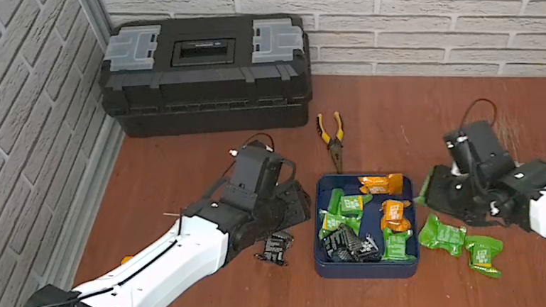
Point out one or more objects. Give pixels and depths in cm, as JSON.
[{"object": "yellow handled needle-nose pliers", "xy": [335, 144], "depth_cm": 110.3}, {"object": "black toolbox grey latches", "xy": [160, 75], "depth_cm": 98.8}]
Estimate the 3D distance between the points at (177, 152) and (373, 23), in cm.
51.2
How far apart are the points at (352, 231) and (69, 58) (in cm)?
66.1
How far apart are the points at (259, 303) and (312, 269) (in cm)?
10.7
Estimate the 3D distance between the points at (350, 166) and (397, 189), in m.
0.12
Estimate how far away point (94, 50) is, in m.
1.13
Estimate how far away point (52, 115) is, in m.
0.96
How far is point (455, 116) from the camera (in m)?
1.16
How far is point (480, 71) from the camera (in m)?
1.27
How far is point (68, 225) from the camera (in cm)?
103.6
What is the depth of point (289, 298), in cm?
90.0
